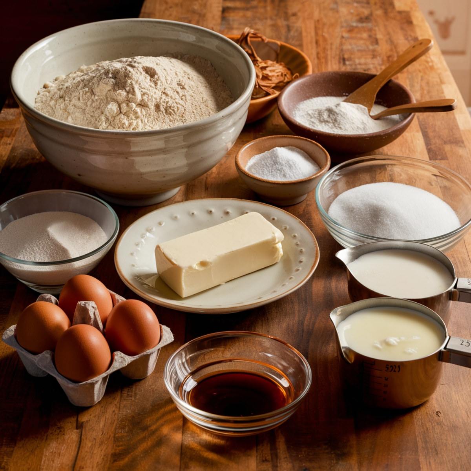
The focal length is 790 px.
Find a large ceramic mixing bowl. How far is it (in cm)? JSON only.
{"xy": [133, 150], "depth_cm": 75.3}
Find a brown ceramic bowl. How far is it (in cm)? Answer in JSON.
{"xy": [343, 89], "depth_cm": 101.0}
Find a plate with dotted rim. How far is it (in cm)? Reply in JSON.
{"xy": [231, 290], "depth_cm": 73.0}
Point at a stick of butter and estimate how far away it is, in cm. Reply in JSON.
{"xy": [218, 254], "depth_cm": 71.8}
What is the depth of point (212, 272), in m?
0.72
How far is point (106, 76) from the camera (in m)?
0.80
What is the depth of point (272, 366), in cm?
65.8
